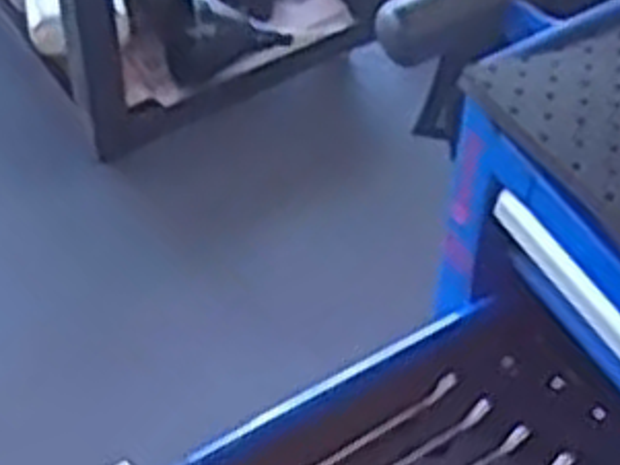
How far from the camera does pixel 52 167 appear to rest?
1.967 metres

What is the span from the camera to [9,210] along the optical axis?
6.461ft

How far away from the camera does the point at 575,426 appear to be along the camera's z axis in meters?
0.769

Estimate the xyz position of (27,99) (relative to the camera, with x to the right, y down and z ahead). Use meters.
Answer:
(-0.397, -0.186, 2.007)

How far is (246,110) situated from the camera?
6.647 ft

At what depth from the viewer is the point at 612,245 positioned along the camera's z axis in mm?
643

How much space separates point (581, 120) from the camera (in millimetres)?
670

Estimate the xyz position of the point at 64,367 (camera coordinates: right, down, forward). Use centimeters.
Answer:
(-32.2, 17.8, 185.4)

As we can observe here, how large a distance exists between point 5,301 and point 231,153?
379mm

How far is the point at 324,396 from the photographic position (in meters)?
0.771

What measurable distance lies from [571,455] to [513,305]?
11.0 centimetres

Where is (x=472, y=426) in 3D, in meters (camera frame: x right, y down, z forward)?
(0.090, 0.108, 0.766)

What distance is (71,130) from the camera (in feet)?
6.484

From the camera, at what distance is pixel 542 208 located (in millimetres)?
687
